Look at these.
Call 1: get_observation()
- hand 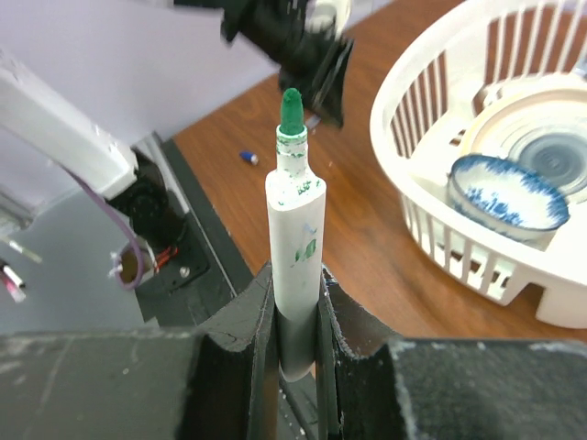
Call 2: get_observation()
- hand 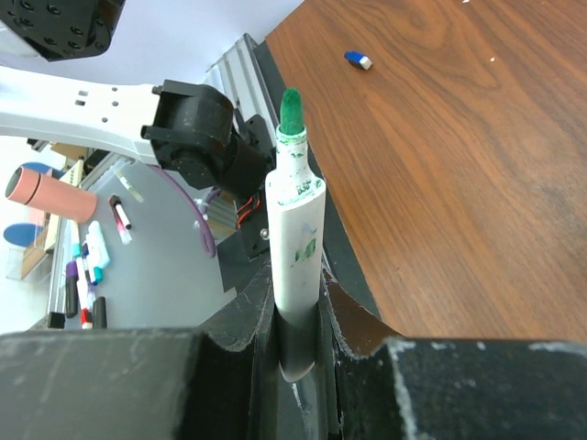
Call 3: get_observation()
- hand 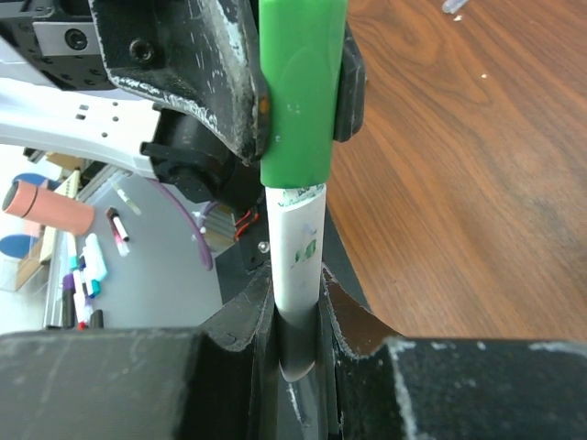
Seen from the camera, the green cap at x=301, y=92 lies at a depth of 5.7cm.
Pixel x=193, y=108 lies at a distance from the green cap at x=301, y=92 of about 3.4cm.
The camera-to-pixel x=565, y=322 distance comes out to 23.9cm.
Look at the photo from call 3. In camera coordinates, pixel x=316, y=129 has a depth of 6.2cm.
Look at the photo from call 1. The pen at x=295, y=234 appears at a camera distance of 8.3cm.
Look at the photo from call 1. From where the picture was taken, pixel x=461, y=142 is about 47.8cm away.
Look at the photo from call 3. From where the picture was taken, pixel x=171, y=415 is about 3.1cm away.
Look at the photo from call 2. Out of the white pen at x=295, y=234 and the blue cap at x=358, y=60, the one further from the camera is the blue cap.
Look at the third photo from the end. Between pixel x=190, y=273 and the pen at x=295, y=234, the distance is 47.5cm.
